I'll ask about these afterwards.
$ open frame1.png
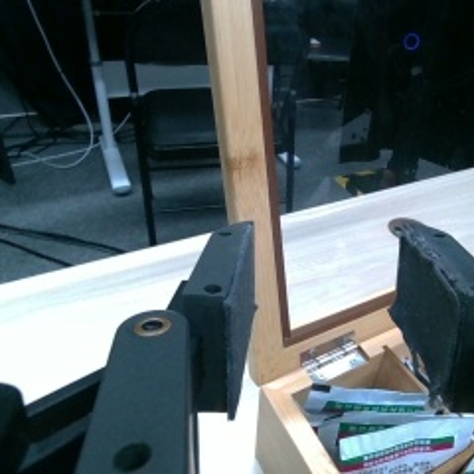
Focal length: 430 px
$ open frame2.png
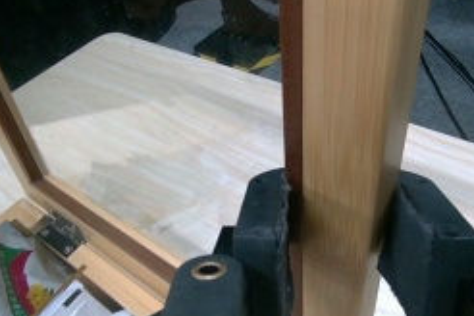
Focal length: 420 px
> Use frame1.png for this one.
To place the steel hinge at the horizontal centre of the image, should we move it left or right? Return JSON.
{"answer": "left"}
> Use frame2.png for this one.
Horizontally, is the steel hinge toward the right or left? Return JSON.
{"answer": "left"}
